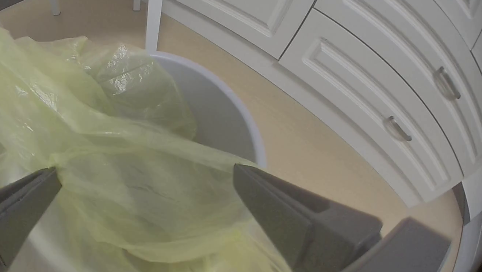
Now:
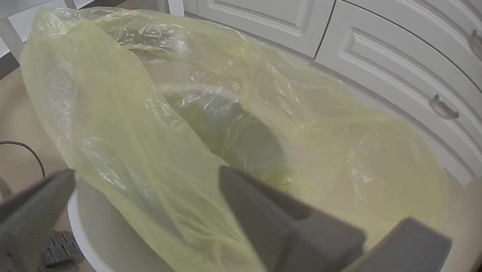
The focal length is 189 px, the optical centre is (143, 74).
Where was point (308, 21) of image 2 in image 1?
[279, 24]
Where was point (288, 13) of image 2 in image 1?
[262, 12]
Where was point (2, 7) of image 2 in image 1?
out of view
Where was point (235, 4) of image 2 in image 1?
out of view
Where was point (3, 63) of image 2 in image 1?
out of view
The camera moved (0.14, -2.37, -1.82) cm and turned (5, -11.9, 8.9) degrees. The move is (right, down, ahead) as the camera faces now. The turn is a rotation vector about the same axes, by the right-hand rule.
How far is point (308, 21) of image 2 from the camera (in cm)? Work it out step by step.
Same point in image 1: (279, 24)
Lens distortion: too large to triangulate
Depth by eye ≈ 36.1 cm
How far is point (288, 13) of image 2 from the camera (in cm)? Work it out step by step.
Same point in image 1: (262, 12)
Lens distortion: too large to triangulate
Depth by eye ≈ 39.5 cm
